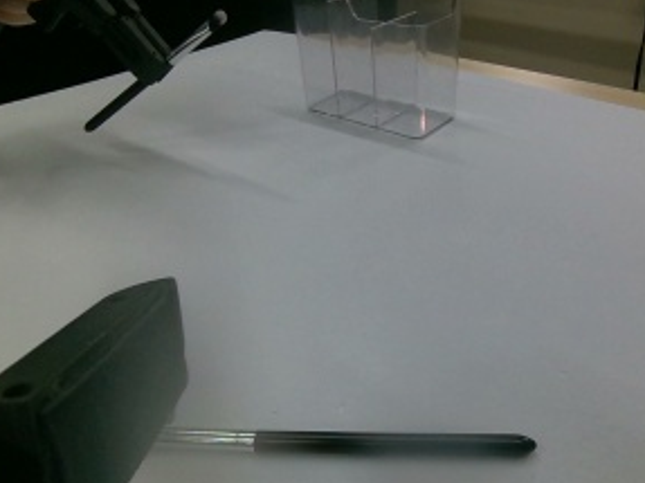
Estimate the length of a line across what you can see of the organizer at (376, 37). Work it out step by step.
Real size ≈ 13.2 cm
Edge pixels: (302, 66), (457, 66)
Size in pixels = 457 − 302 = 155 px
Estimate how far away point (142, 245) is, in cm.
29.4
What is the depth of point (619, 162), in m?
0.344
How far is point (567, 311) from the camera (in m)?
0.234
